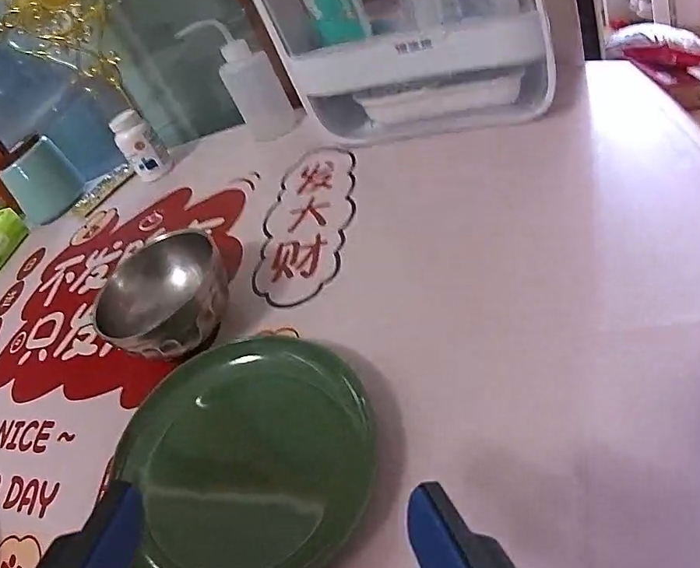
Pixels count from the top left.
How far into the scene is the point at <385, 526>, counting from the camera?
Options: 334 millimetres | 511 millimetres | 143 millimetres | 218 millimetres
-> 218 millimetres
How far into the scene is the point at <61, 551>, counting from the camera?
Options: 69 millimetres | 149 millimetres | 102 millimetres
-> 69 millimetres
How far into the scene is the point at <140, 12>, counting from the camera?
Options: 1043 millimetres | 549 millimetres
-> 549 millimetres
How far into the scene is the point at <397, 196>, counting from the camera?
Options: 865 millimetres | 407 millimetres | 192 millimetres | 1836 millimetres
-> 407 millimetres
How far into the scene is the point at <487, 355>, counting from the camera?
Options: 132 millimetres | 274 millimetres
-> 274 millimetres
How far into the scene is the point at <124, 404>, counting from the camera?
Options: 331 millimetres | 620 millimetres
-> 331 millimetres
